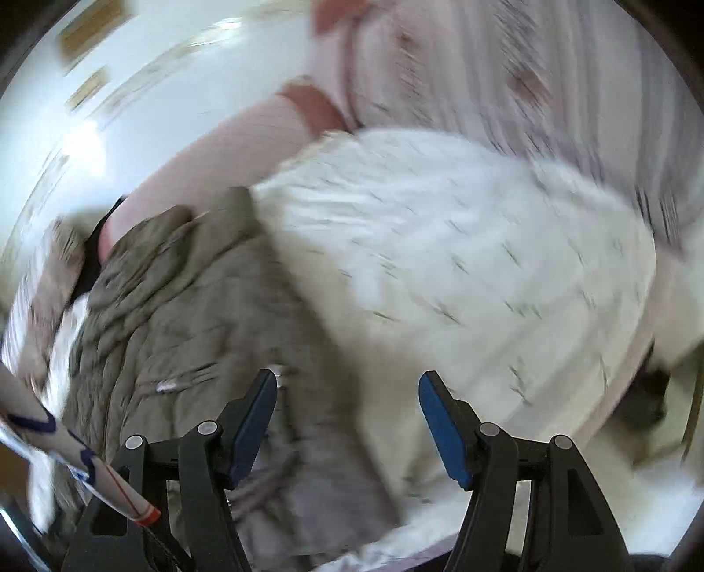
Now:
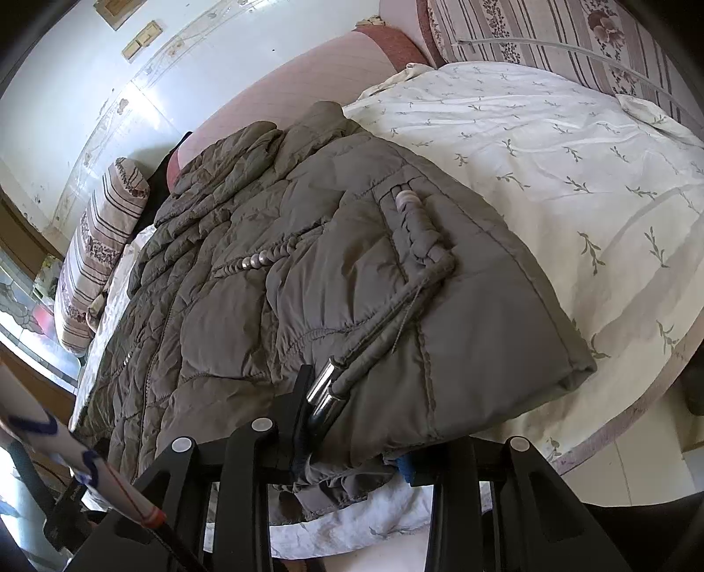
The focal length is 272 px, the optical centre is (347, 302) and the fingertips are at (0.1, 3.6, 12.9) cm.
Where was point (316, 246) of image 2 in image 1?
[208, 393]
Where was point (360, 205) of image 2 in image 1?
[240, 356]
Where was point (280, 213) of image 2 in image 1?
[186, 333]
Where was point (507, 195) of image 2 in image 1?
[368, 335]
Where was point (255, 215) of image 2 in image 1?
[168, 327]
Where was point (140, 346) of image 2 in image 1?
[87, 440]
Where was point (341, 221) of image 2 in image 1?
[228, 370]
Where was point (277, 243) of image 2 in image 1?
[182, 375]
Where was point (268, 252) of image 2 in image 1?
[176, 382]
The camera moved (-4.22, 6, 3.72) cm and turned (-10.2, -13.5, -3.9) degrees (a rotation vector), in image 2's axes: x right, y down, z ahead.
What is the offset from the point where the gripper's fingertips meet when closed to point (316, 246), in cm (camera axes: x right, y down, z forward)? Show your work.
Match in image 1: (208, 393)
Lens distortion: too large to triangulate
Depth ≈ 14.9 cm
Right of the camera = (x − centre x) × depth / focal length = (316 − 347) × 14.9 / 272 = -1.7 cm
Down from the camera = (y − centre y) × depth / focal length = (246 − 302) × 14.9 / 272 = -3.1 cm
Offset = (right, down, depth) − fingertips = (-1.7, -3.1, 14.9) − (0.1, 3.6, 12.9) = (-1.8, -6.7, 2.0) cm
Between the fingers? no
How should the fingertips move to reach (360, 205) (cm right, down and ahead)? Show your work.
Match in image 1: (240, 356)
Lens distortion: too large to triangulate
Depth ≈ 15.7 cm
Right of the camera ≈ 0.8 cm
Down from the camera ≈ -5.9 cm
Offset = (right, down, depth) − fingertips = (0.8, -5.9, 15.7) − (0.1, 3.6, 12.9) = (0.7, -9.5, 2.8) cm
Between the fingers? no
